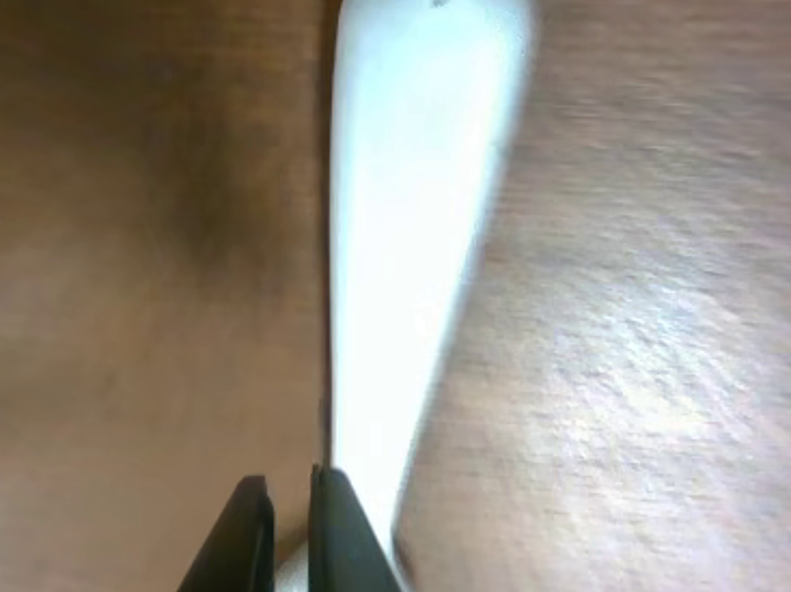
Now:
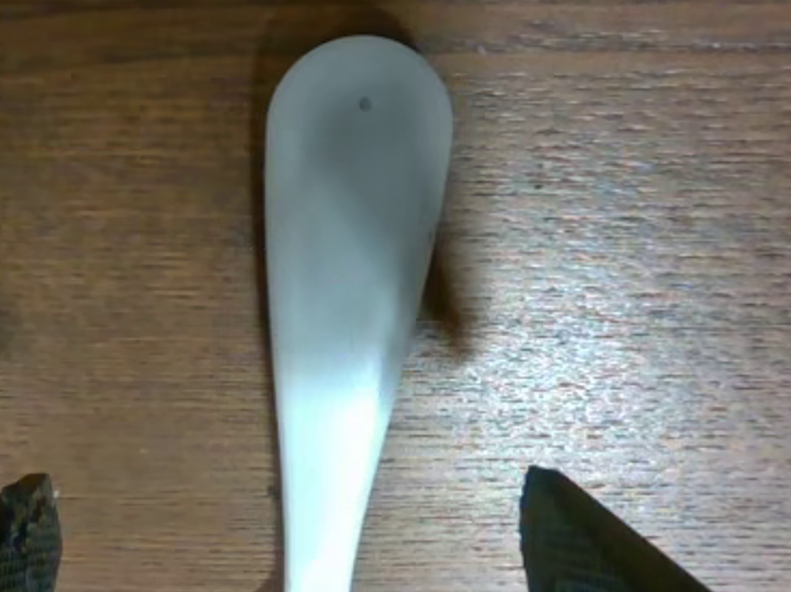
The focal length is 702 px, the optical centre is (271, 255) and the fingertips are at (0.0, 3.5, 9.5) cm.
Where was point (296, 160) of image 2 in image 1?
[366, 63]
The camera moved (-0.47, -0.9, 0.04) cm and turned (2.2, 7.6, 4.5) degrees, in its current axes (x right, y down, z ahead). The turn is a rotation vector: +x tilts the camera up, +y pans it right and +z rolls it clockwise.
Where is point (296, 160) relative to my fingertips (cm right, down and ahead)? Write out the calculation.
In image 1: (366, 63)
Lens distortion: small
With the camera's turn undone = (366, 63) rotated by (-2.2, -7.6, -4.5) degrees = (258, 90)
Parallax in y = 90 - 160 = -70 px
Pixels from centre = 90 - 255 = -165 px
Depth = (focal length * move down - pixels from centre * move ahead) / parallax = (702 * (-0.9) - (-165) * 0.04) / (-70) = (-631.8 - (-6.6)) / (-70) = -625.2 / (-70) = 8.9 cm
Right of the camera = (x - centre x) * depth / focal length = (296 - 271) * 8.9 / 702 = 0.3 cm
Down from the camera = (y - centre y) * depth / focal length = (160 - 255) * 8.9 / 702 = -1.2 cm
Offset = (right, down, depth) - fingertips = (0.3, -1.2, 8.9) - (0.0, 3.5, 9.5) = (0.3, -4.7, -0.6) cm
Between the fingers? no
